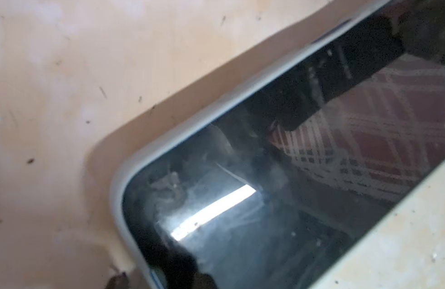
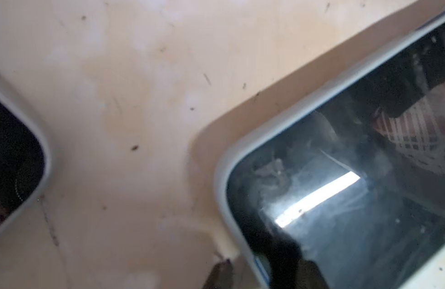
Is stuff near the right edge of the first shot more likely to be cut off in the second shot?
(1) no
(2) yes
(2)
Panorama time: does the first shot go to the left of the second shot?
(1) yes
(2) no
(2)
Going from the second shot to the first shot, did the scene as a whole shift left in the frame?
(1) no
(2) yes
(2)
